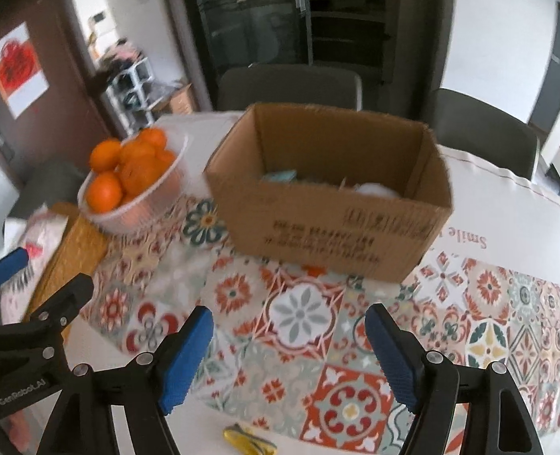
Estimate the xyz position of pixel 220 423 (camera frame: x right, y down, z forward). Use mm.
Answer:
(-72, 226, 213)

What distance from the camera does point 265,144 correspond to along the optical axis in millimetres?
346

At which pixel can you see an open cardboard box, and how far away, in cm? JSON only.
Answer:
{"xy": [336, 223], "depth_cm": 22.2}

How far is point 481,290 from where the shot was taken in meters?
0.262

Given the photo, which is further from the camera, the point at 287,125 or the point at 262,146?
the point at 262,146

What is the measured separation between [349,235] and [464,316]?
21.2 cm

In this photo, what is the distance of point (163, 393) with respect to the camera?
0.059 m

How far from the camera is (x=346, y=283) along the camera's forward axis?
0.301 m

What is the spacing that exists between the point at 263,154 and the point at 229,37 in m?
1.390

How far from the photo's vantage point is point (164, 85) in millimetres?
1322

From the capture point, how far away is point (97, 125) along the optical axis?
1.442 metres

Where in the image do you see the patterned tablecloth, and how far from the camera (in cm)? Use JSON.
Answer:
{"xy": [304, 327], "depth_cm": 27.6}

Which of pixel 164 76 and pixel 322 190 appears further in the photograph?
pixel 164 76

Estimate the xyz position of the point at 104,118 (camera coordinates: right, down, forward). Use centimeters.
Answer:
(-139.9, -89.3, 144.7)

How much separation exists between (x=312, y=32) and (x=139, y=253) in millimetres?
3156

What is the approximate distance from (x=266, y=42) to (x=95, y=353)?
158.8cm

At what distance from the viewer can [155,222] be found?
40.3cm

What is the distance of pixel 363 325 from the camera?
267mm

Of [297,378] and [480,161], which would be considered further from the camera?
[480,161]
